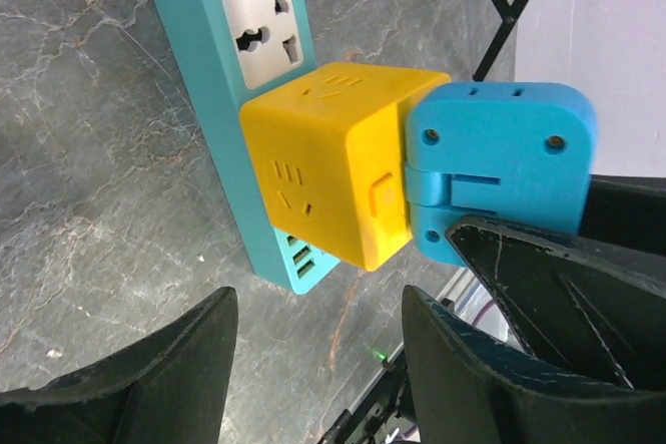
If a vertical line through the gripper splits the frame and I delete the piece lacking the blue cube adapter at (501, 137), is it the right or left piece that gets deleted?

Left.

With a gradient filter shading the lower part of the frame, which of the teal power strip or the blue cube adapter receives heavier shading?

The teal power strip.

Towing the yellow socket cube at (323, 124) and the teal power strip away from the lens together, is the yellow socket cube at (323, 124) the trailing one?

Yes.

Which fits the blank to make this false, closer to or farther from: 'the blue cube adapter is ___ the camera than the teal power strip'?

Farther from.

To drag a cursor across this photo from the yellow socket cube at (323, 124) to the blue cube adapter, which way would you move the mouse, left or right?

Right.

